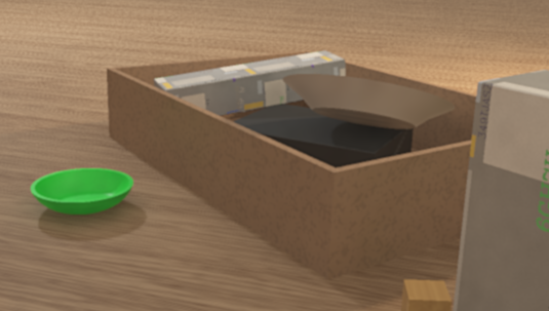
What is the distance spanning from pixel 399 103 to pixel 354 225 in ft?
0.488

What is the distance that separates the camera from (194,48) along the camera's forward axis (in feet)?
4.353

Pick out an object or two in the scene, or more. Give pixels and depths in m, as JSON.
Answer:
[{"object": "plate", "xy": [367, 101], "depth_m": 0.583}, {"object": "cube", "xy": [426, 309], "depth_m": 0.405}]

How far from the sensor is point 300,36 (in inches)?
59.63

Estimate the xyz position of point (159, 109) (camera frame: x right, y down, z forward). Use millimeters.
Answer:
(-104, -42, 655)

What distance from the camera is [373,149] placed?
24.04 inches

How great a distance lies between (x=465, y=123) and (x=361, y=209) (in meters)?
0.255

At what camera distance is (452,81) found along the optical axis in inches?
43.56

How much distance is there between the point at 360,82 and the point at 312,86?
0.160 ft

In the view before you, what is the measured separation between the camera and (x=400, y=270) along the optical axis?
1.607 ft

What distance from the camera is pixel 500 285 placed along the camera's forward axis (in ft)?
1.224

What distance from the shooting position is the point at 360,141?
2.077 feet

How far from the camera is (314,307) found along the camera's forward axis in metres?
0.440

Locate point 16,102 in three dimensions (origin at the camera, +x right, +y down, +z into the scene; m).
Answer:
(-0.323, -0.067, 0.907)
